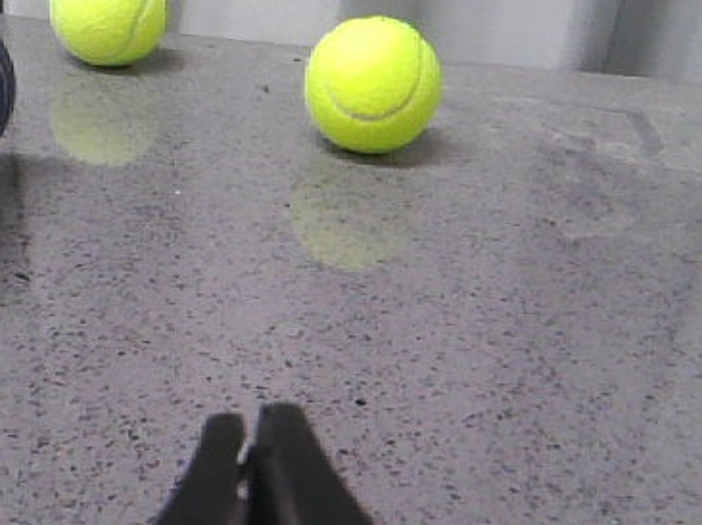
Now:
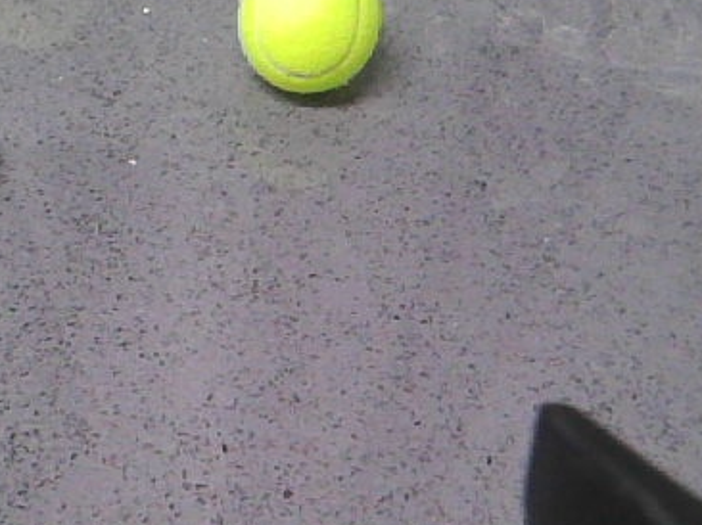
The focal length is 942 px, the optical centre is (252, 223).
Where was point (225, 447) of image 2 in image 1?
[289, 363]
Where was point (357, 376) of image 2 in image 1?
[434, 328]
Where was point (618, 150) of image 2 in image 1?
[687, 214]
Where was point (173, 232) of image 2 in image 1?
[235, 223]
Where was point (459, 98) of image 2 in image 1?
[519, 172]
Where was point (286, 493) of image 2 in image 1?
[359, 401]
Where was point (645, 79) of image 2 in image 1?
out of view
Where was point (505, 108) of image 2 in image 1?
[566, 181]
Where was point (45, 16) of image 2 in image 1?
[119, 99]
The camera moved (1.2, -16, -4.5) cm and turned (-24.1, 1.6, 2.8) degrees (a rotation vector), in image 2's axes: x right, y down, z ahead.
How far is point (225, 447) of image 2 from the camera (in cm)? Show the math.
Same point in image 1: (289, 363)
Lens distortion: small
With the camera's turn undone = (289, 363) rotated by (24.1, -1.6, -2.8) degrees = (260, -42)
Disparity in y = -42 - 447 = -489 px
Pixels from centre = -42 - 223 = -265 px
Depth = (focal length * move down - pixels from centre * move ahead) / disparity = (942 * (-16) - (-265) * (-4.5)) / (-489) = (-15072 - 1192.5) / (-489) = -16264.5 / (-489) = 33.3 cm
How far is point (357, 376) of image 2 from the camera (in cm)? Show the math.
Same point in image 1: (434, 328)
Lens distortion: small
With the camera's turn undone = (434, 328) rotated by (24.1, -1.6, -2.8) degrees = (409, -87)
Disparity in y = -87 - 376 = -463 px
Pixels from centre = -87 - 223 = -310 px
Depth = (focal length * move down - pixels from centre * move ahead) / disparity = (942 * (-16) - (-310) * (-4.5)) / (-463) = (-15072 - 1395) / (-463) = -16467 / (-463) = 35.6 cm
